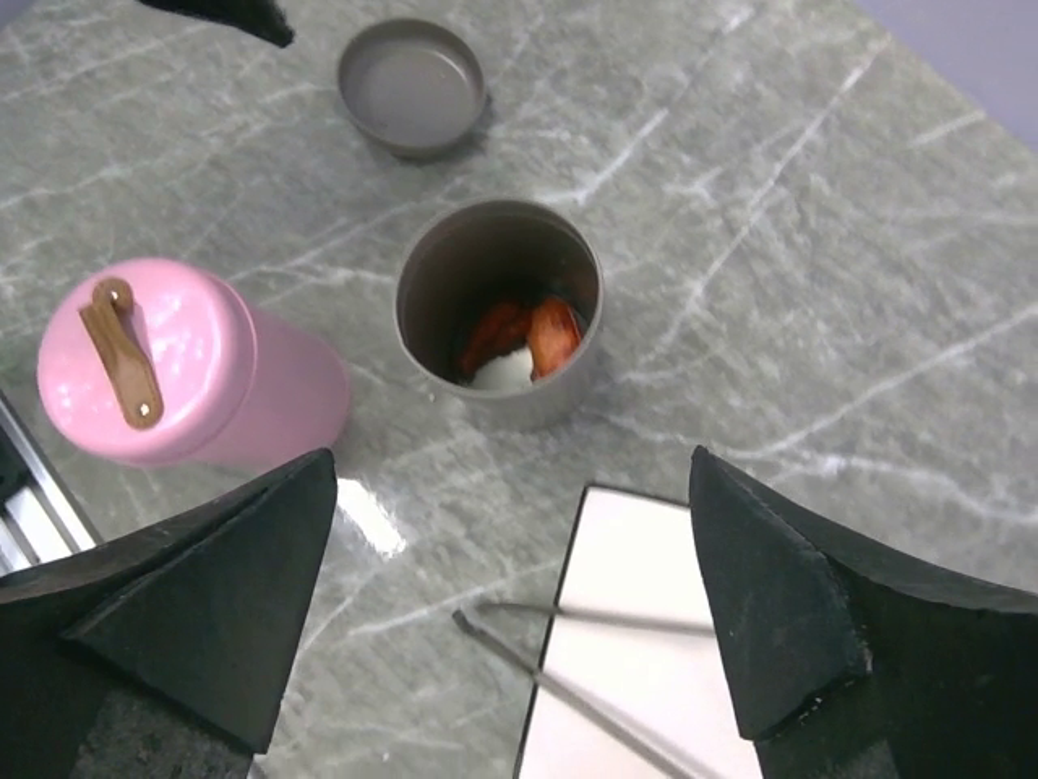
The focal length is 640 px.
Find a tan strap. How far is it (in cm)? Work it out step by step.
Location: (127, 365)
Edges: (100, 283), (141, 429)
Apparent size = √((141 − 100)² + (429 − 283)²) = 152 px
Physical size ≈ 7.7 cm
Depth = focal length × physical size / apparent size = 640 × 7.7 / 152 = 32.4 cm
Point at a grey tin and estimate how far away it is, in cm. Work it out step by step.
Location: (412, 88)
Edges: (348, 113), (477, 61)
Apparent size = √((477 − 348)² + (113 − 61)²) = 139 px
Physical size ≈ 10.9 cm
Depth = focal length × physical size / apparent size = 640 × 10.9 / 139 = 50.2 cm
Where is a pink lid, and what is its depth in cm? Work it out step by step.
Location: (188, 323)
Edges: (99, 454), (192, 269)
Apparent size = √((192 − 99)² + (454 − 269)²) = 207 px
Physical size ≈ 10.2 cm
Depth = focal length × physical size / apparent size = 640 × 10.2 / 207 = 31.5 cm
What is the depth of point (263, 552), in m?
0.11
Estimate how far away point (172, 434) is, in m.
0.31
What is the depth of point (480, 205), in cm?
32.5
